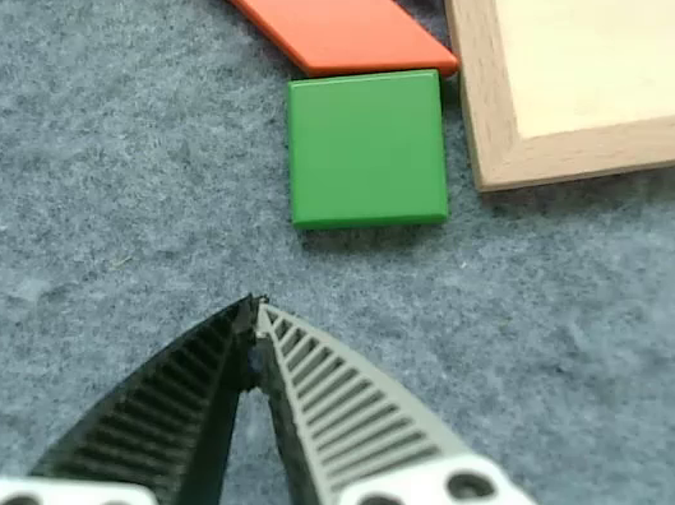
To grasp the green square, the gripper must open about 3.4 cm.
